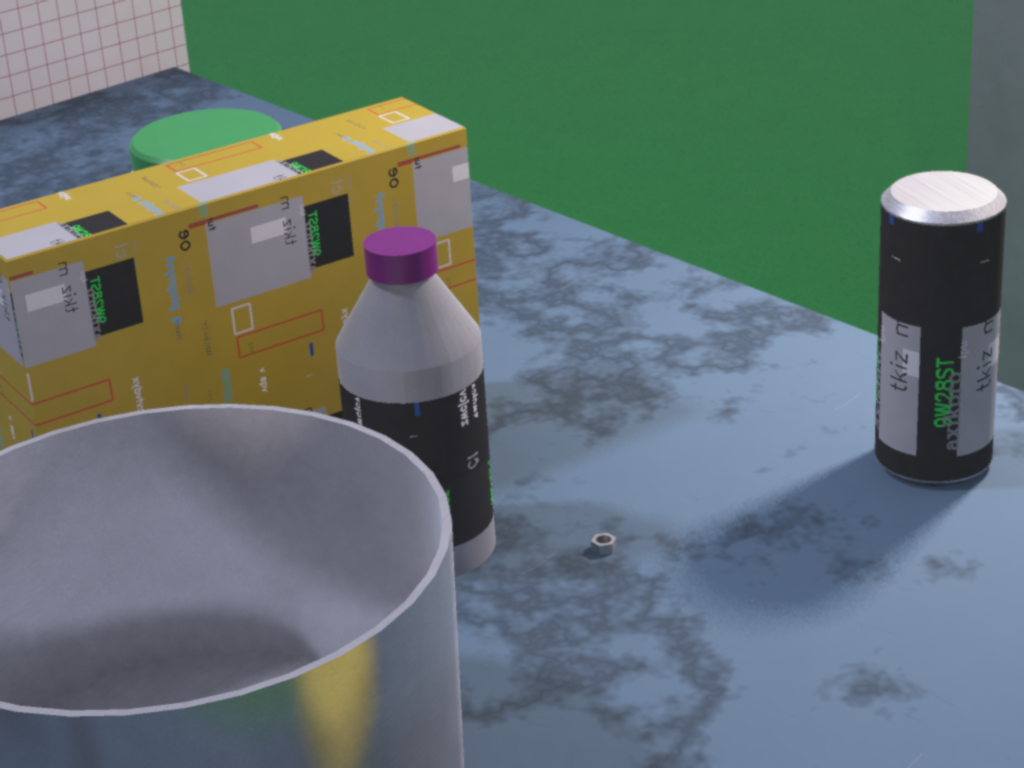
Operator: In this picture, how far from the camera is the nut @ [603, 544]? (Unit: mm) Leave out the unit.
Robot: 916
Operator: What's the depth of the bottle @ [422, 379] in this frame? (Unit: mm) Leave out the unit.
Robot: 863
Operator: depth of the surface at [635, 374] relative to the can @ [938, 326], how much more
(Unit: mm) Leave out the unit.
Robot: 155
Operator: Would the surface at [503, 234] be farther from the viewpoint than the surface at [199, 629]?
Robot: Yes
